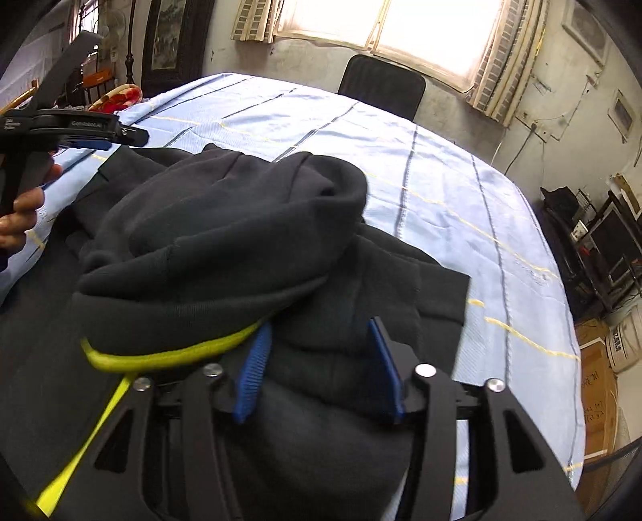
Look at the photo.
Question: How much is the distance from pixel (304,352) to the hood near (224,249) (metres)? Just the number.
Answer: 0.068

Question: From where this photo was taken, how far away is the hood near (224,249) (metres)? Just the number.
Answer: 0.096

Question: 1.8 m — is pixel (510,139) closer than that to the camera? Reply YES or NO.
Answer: YES

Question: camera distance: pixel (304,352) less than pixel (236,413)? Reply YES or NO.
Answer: NO

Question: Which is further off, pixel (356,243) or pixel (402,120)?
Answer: pixel (402,120)

